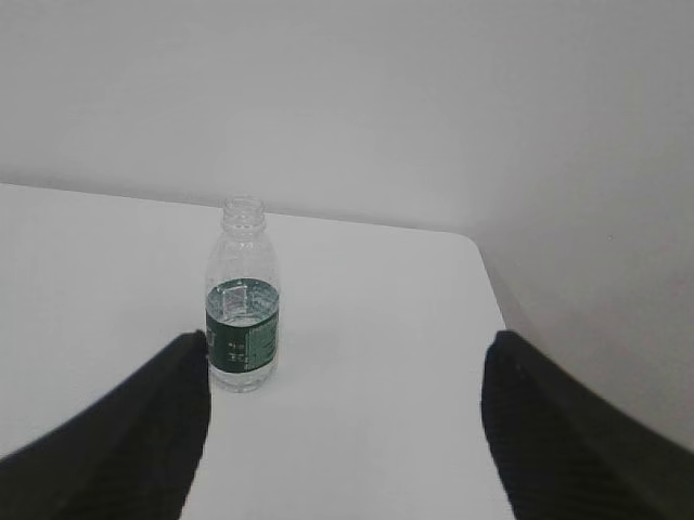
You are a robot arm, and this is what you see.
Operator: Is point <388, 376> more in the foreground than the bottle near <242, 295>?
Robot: No
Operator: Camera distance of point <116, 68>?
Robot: 599 millimetres
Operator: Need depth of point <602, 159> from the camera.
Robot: 638 millimetres
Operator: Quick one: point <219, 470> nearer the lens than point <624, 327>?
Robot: Yes
